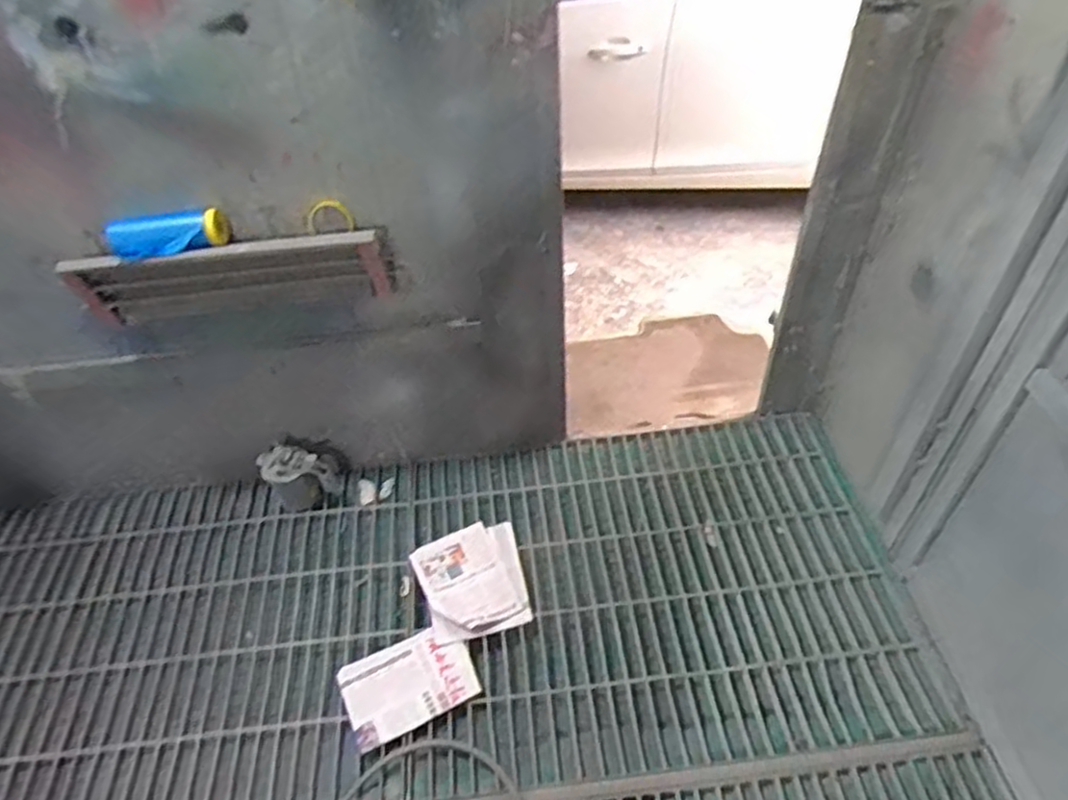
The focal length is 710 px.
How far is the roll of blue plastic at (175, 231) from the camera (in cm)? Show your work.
Edges: (104, 242), (230, 225)
Actual span ≈ 25.6 cm
Apparent span = √((230 - 104)² + (242 - 225)²) = 127 px
Distance = focal length · actual span / apparent span = 710 · 25.6 / 127 = 143.1 cm
